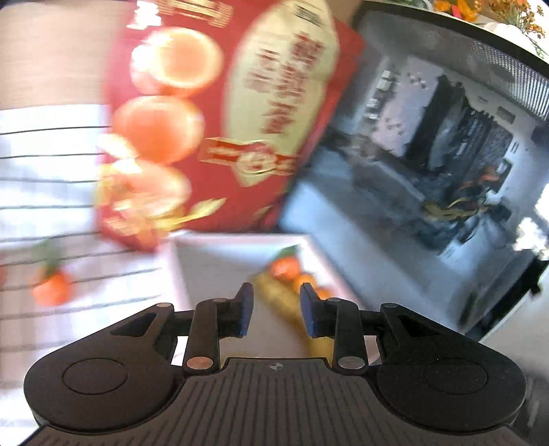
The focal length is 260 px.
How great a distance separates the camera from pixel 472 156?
0.30 m

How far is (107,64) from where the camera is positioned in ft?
0.55

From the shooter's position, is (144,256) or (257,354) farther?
(144,256)

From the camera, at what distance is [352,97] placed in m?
0.37

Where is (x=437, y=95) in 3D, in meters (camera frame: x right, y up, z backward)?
(0.183, 0.148, -0.220)

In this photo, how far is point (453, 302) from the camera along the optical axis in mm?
248

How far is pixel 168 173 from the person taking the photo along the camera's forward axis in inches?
9.61

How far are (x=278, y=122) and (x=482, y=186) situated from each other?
0.29 m

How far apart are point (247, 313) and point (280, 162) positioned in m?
0.22

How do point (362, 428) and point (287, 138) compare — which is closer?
point (362, 428)

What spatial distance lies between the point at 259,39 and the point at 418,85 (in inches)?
7.15

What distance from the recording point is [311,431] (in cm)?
4.0

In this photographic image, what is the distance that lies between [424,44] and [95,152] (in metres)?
0.52

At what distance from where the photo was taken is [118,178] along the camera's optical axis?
0.24 meters

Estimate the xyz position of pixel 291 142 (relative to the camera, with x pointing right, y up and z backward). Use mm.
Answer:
(19, 98, -287)

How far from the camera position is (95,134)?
0.25m

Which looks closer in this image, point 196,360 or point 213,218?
point 196,360

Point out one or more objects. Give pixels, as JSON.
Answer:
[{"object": "leaf", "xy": [51, 258]}, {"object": "checked cloth", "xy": [44, 172]}]
